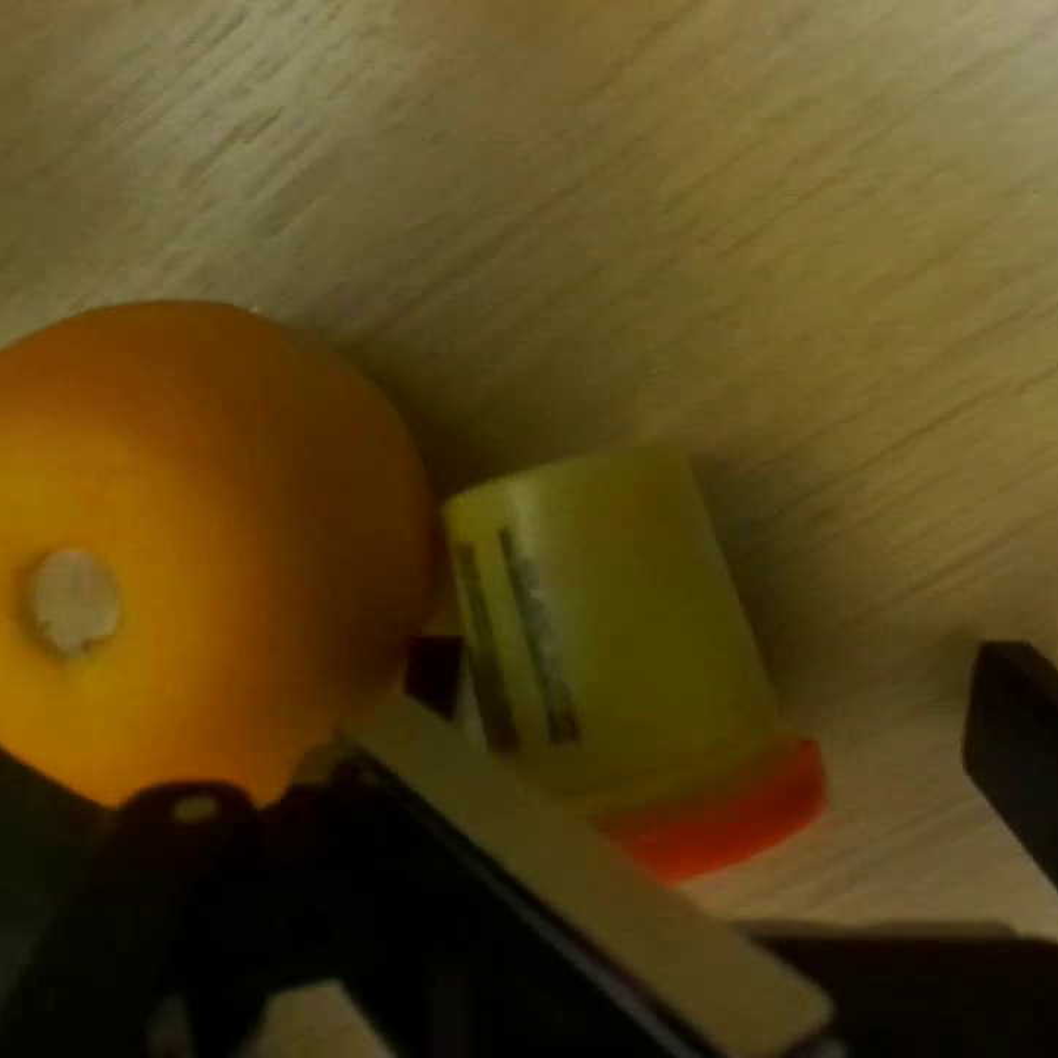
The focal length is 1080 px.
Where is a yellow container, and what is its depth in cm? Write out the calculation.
Pixel: (626, 631)
Endpoints: (520, 471), (700, 875)
Size in the image = √((700 − 520)² + (875 − 471)²) = 442 px
Actual size ≈ 5.6 cm
Distance from the camera = focal length × actual size / size in the image = 1080 × 5.6 / 442 = 13.7 cm
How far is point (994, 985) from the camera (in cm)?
8.8
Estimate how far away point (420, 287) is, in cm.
17.9
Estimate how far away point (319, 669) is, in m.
0.137
